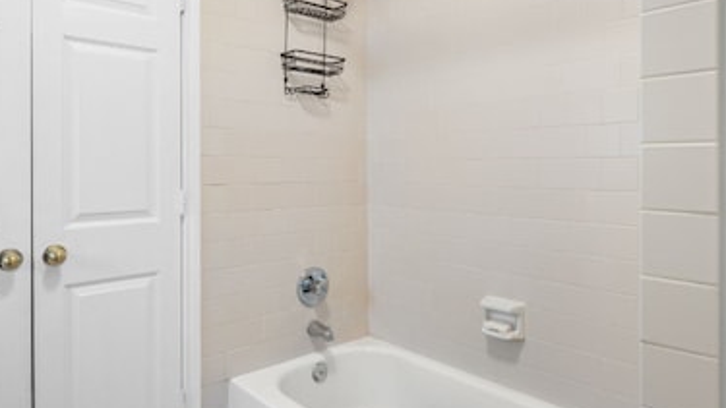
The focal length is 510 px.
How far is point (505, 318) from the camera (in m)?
1.99
